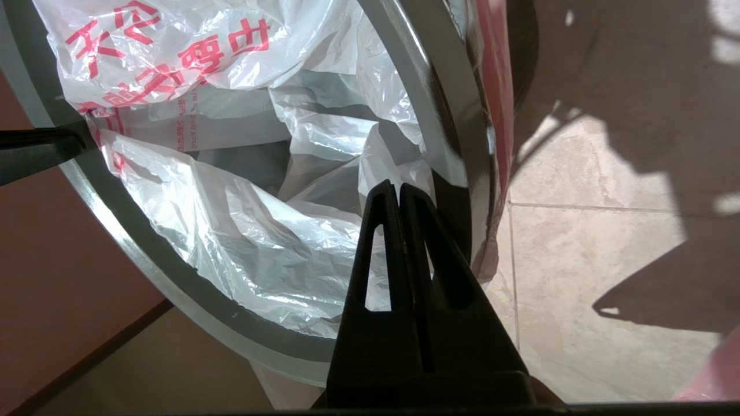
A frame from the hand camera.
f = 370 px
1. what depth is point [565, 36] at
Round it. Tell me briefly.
The depth of point [565, 36] is 30 cm.
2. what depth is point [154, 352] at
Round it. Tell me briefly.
The depth of point [154, 352] is 78 cm.
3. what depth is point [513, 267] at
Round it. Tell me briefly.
The depth of point [513, 267] is 44 cm.
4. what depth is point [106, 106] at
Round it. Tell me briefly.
The depth of point [106, 106] is 19 cm.
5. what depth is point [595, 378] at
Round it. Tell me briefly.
The depth of point [595, 378] is 46 cm.
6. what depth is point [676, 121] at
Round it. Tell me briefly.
The depth of point [676, 121] is 29 cm.
